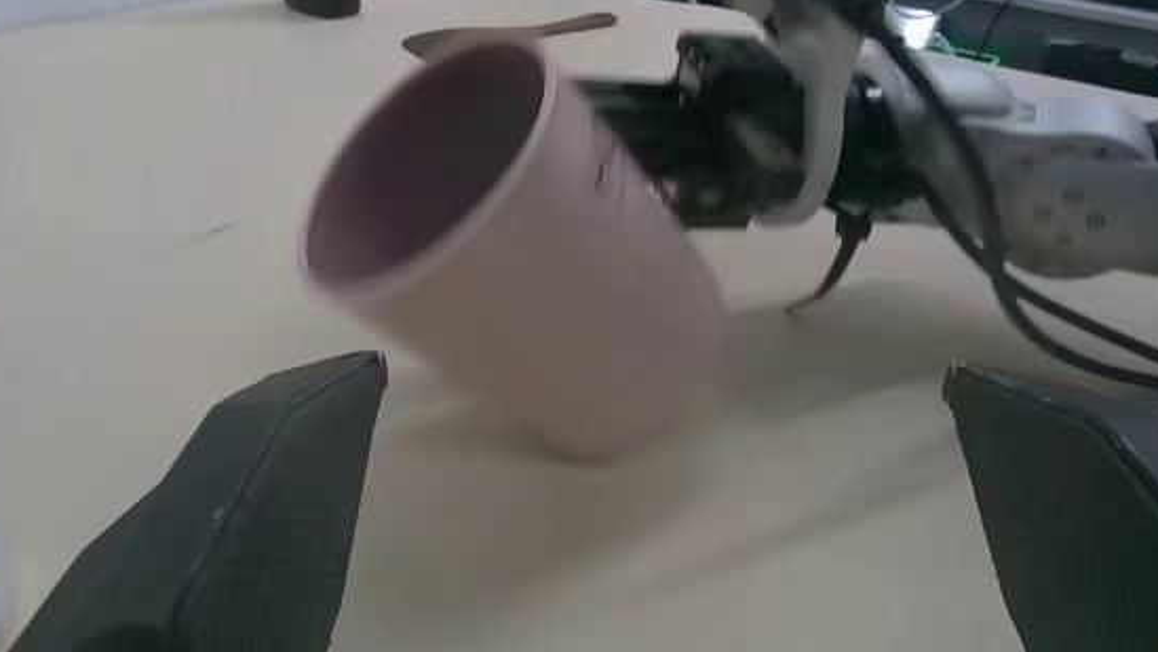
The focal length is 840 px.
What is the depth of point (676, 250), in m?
0.235
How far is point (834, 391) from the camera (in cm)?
30.2
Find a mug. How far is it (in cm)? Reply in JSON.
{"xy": [505, 252], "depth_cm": 18.9}
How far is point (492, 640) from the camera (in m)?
0.207
